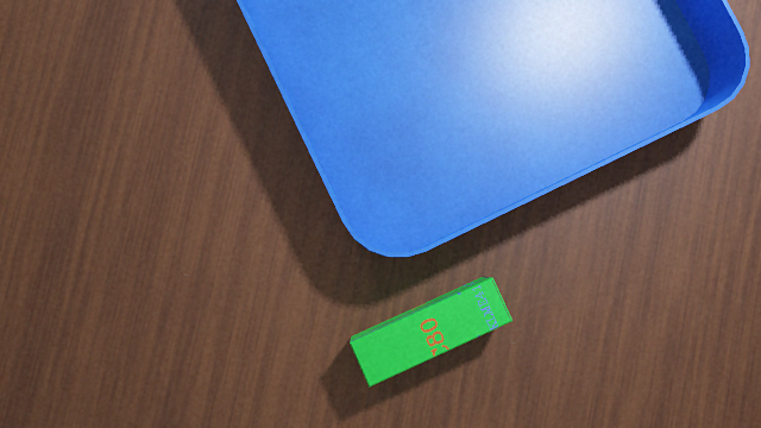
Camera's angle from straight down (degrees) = 5
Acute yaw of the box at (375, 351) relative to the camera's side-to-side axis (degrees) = 24
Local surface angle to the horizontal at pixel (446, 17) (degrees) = 0
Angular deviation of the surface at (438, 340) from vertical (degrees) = 90
